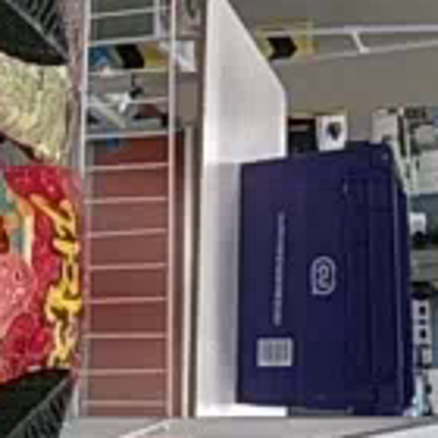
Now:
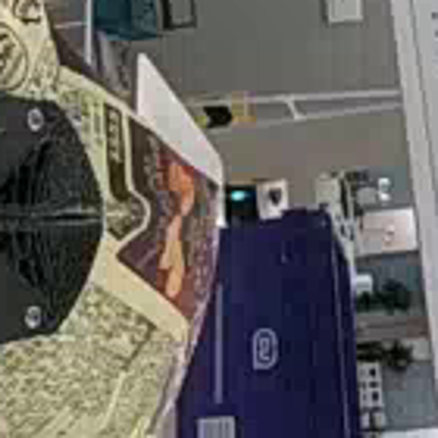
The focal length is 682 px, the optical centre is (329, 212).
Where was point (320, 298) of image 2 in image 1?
[379, 230]
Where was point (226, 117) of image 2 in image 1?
[290, 48]
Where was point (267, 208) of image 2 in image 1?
[326, 140]
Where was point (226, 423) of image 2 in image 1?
[285, 345]
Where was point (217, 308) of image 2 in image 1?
[278, 234]
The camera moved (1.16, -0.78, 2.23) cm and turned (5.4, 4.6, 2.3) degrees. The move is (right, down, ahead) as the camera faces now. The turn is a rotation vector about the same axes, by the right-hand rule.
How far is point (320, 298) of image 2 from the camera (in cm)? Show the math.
Same point in image 1: (379, 230)
Lens distortion: small
Without the rotation = (379, 230) rotated by (-5.4, -4.6, -2.3) degrees = (326, 294)
Parallax in x = 326 - 320 = 6 px, too small to triangulate
Depth: about 130.0 cm
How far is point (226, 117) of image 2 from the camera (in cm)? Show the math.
Same point in image 1: (290, 48)
Lens distortion: small
Without the rotation = (290, 48) rotated by (-5.4, -4.6, -2.3) degrees = (231, 116)
Parallax in x = 231 - 226 = 5 px, too small to triangulate
Depth: about 238.6 cm
